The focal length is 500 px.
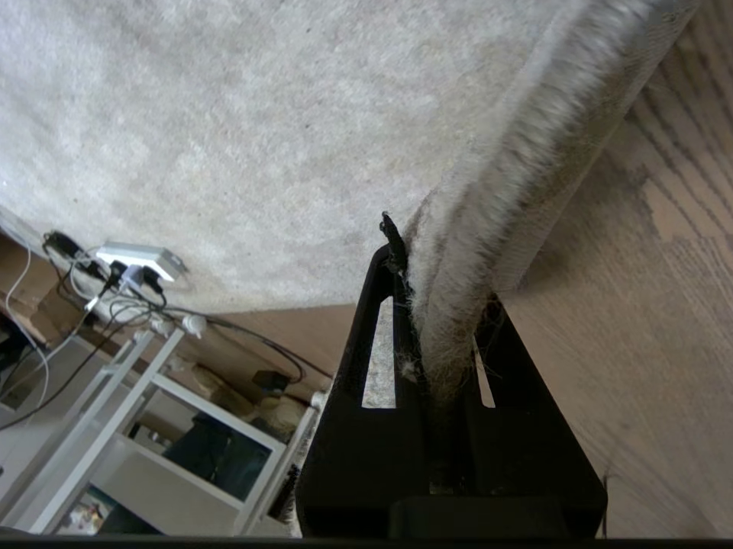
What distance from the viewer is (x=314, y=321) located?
0.852 meters

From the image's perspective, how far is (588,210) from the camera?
0.395 m

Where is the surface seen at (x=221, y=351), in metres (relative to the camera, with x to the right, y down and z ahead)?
(-0.403, 0.216, 1.405)

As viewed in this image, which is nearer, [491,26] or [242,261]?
[491,26]

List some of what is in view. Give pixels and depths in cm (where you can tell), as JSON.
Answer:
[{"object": "white shelf rack", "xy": [122, 411]}, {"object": "power strip", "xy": [135, 260], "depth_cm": 89.5}]

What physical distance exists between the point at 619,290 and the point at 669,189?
13.2 centimetres

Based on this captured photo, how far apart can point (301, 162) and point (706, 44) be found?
324 mm

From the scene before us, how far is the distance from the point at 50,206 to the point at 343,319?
2.053 ft

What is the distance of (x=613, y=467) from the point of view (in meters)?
0.780

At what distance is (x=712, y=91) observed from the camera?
28.3 centimetres

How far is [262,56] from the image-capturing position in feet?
1.264

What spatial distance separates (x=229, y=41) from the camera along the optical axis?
38.9cm

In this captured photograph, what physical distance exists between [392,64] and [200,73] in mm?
191

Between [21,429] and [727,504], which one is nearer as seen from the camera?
[727,504]

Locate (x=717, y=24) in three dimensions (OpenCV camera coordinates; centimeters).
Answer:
(18.6, -13.3, 25.7)

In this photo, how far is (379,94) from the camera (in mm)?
364

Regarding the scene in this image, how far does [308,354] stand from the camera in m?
1.034

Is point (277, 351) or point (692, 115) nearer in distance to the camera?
point (692, 115)
